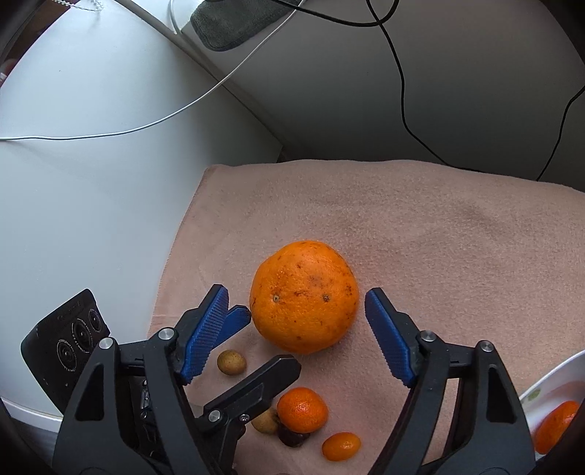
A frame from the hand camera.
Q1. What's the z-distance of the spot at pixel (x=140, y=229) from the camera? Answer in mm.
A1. about 247 millimeters

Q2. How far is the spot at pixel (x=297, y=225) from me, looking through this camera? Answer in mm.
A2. about 196 millimeters

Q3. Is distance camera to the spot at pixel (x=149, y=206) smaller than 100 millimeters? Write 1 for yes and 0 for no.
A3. 0

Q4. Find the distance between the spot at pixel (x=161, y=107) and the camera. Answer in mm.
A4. about 238 millimeters

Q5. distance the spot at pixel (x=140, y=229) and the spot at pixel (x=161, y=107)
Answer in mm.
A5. about 169 millimeters

